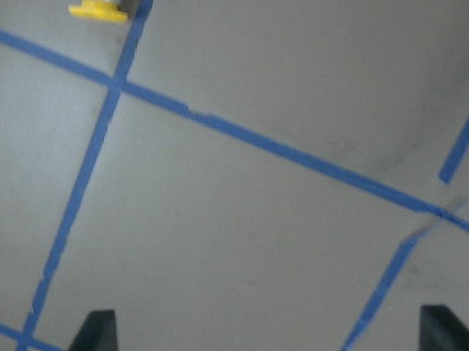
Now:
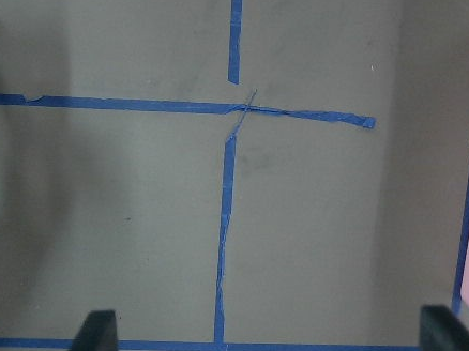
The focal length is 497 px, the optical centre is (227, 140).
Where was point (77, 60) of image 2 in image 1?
[268, 87]
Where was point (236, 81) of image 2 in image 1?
[446, 180]
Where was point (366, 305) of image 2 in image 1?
out of view
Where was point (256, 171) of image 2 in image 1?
[422, 288]
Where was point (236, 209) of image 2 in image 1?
[379, 319]
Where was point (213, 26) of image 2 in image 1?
[449, 106]
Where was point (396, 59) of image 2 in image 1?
out of view
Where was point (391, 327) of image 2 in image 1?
out of view
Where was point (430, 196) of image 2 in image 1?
out of view
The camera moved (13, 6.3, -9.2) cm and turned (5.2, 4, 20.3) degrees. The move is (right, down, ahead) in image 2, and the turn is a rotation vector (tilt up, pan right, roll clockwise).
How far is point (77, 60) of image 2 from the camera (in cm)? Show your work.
Same point in image 1: (268, 87)
Lens distortion: small
Corrected for the turn = (268, 87) rotated by (-5.2, -4, -20.3) degrees = (221, 127)
Disparity in x = 221 - 77 = 144 px
Pixels from centre = 221 - 227 = -6 px
Depth = (focal length * move right - pixels from centre * move ahead) / disparity = (497 * 13 - (-6) * (-9.2)) / 144 = (6461 - 55.2) / 144 = 6405.8 / 144 = 44.5 cm
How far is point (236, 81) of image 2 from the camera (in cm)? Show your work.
Same point in image 1: (446, 180)
Lens distortion: small
Corrected for the turn = (446, 180) rotated by (-5.2, -4, -20.3) degrees = (415, 152)
Disparity in x = 415 - 236 = 179 px
Pixels from centre = 415 - 227 = 188 px
Depth = (focal length * move right - pixels from centre * move ahead) / disparity = (497 * 13 - 188 * (-9.2)) / 179 = (6461 - (-1729.6)) / 179 = 8190.6 / 179 = 45.8 cm
